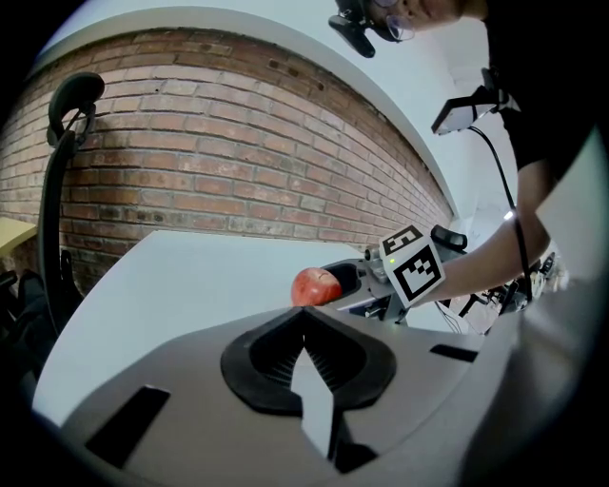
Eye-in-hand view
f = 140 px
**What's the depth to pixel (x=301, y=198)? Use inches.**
21.0 inches

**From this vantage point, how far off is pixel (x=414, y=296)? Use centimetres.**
13.1 centimetres

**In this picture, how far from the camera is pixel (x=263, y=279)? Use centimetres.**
30.5 centimetres

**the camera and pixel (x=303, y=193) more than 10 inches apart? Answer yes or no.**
yes

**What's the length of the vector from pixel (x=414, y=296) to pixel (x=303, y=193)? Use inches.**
19.1 inches

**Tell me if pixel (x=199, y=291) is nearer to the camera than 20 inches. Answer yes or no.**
yes

